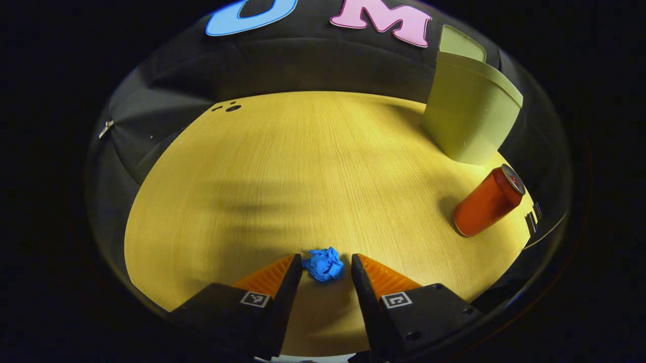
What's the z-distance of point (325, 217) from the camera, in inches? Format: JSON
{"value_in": 7.1}

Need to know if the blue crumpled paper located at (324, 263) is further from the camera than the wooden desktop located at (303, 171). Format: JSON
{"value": false}

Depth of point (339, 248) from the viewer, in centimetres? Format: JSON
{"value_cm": 15.4}

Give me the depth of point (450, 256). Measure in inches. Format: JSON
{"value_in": 5.5}

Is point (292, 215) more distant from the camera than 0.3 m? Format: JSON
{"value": false}

